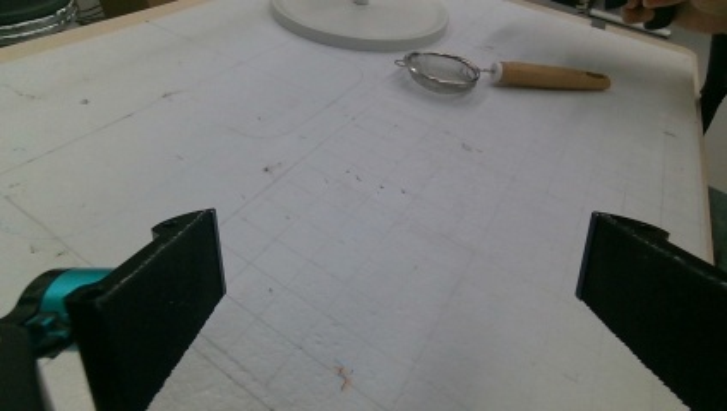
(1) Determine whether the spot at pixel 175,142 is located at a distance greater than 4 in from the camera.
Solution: Yes.
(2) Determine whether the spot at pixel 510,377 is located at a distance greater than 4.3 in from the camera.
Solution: Yes.
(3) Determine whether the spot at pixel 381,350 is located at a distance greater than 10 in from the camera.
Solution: No.
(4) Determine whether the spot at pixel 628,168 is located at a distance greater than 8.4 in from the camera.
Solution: Yes.
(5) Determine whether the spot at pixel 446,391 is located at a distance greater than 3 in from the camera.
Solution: Yes.
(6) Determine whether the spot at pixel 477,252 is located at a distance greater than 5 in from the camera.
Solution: Yes.
